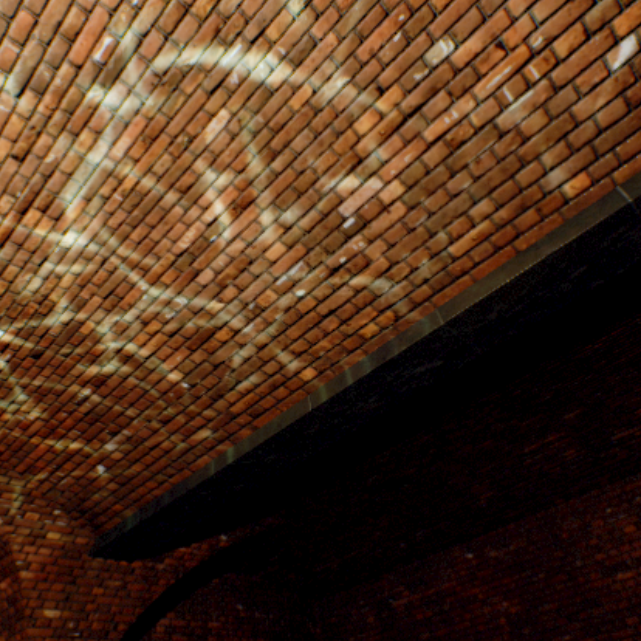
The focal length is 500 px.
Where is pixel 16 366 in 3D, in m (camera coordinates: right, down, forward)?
(-2.33, 0.35, 3.71)

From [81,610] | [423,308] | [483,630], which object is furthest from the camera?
[483,630]

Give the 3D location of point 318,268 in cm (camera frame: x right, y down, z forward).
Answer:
(-2, -34, 328)

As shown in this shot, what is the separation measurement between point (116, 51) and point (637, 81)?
256 centimetres

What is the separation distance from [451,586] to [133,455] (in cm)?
548

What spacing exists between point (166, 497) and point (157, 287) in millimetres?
2514

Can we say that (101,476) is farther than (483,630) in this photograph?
No

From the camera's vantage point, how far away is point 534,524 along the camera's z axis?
703 centimetres

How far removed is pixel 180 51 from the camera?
7.76 feet

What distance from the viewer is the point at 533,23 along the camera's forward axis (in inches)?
96.1

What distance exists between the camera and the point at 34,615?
511 cm

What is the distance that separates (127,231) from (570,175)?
8.59 ft

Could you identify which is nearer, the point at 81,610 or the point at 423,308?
the point at 423,308

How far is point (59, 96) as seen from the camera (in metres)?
2.41

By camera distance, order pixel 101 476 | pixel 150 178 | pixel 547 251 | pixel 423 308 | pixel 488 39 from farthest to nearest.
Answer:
1. pixel 101 476
2. pixel 423 308
3. pixel 547 251
4. pixel 150 178
5. pixel 488 39

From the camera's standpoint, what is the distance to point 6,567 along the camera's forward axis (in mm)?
5080

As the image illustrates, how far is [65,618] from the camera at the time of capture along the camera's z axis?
5.31m

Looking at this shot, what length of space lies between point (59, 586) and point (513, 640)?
5.78 m

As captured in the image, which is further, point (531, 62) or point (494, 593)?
point (494, 593)

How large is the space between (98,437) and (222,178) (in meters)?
2.79

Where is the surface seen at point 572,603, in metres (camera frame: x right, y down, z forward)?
(3.21, 3.63, 6.32)

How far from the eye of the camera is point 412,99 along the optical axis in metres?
2.64

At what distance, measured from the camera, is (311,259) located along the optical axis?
323 centimetres
